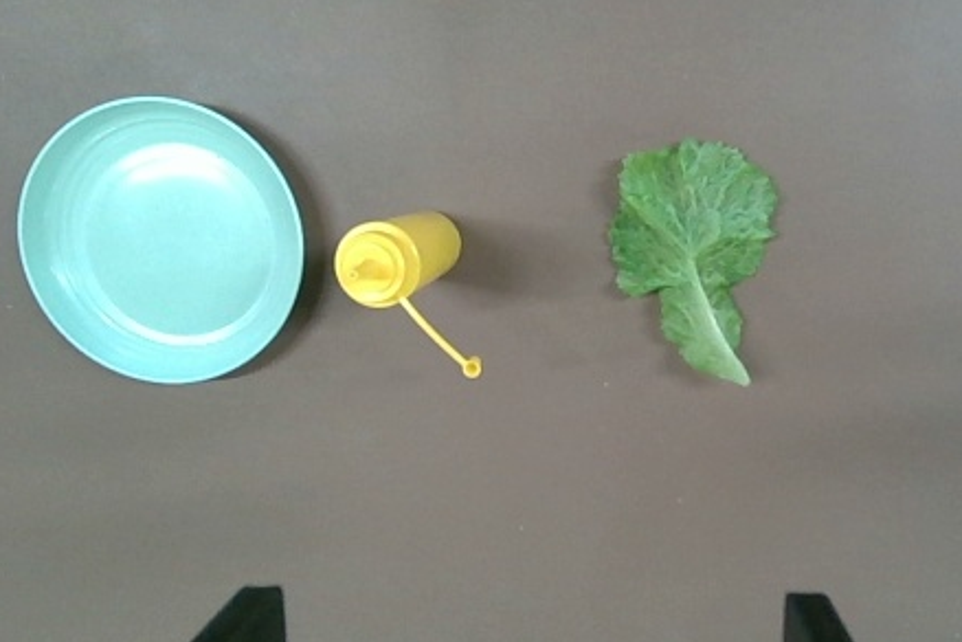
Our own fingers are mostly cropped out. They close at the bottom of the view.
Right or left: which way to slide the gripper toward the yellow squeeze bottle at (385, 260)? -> left
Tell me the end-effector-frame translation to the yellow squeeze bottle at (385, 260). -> left by 10.1 centimetres, up by 4.8 centimetres and forward by 30.2 centimetres
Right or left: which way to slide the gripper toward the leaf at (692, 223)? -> right
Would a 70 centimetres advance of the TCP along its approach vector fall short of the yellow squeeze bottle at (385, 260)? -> nope
